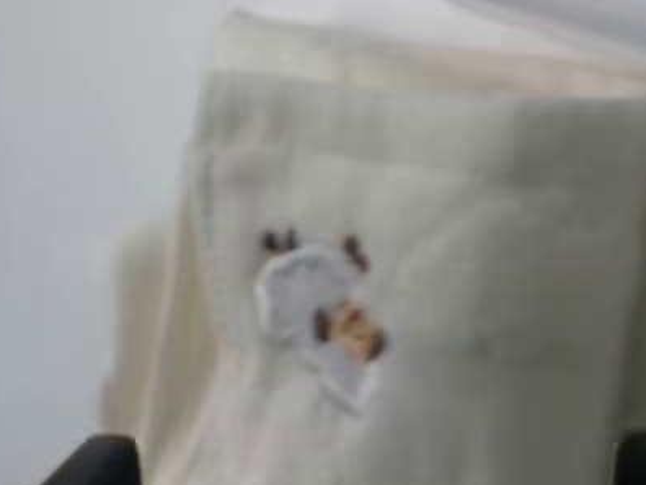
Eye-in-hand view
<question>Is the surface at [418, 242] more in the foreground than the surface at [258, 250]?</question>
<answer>Yes</answer>
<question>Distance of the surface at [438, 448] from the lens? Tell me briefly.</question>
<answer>Somewhere near 16.8 cm.</answer>
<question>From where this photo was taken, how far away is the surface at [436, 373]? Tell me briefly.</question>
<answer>16.6 cm, roughly.</answer>
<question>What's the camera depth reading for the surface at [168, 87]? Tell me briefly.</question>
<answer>Depth: 28.8 cm.</answer>
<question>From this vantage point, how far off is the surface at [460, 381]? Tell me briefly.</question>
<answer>The camera is 16.4 cm from the surface at [460, 381].</answer>
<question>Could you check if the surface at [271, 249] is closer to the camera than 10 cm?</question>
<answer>No</answer>
